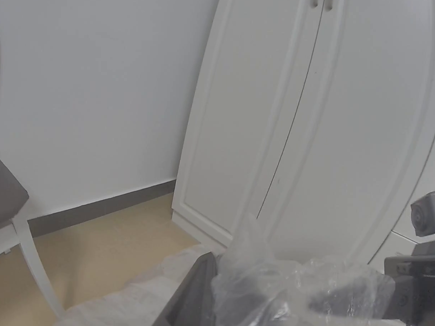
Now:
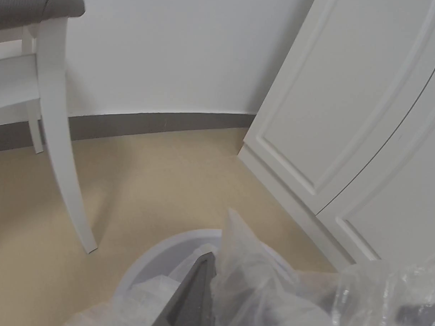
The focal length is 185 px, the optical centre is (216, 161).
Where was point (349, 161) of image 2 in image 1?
[247, 208]
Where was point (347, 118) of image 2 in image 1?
[236, 176]
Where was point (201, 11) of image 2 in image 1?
[110, 117]
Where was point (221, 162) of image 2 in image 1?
[157, 230]
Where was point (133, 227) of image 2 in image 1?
[94, 300]
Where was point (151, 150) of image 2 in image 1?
[96, 234]
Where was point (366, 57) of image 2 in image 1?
[238, 126]
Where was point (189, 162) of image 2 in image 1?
[129, 237]
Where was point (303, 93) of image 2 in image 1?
[202, 164]
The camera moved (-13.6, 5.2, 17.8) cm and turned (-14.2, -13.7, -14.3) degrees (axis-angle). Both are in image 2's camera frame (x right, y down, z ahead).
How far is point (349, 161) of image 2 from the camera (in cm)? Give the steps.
Same point in image 1: (247, 208)
Lens distortion: too large to triangulate
Depth by eye ≈ 45.1 cm
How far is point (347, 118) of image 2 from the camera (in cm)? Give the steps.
Same point in image 1: (236, 176)
Lens distortion: too large to triangulate
Depth by eye ≈ 43.8 cm
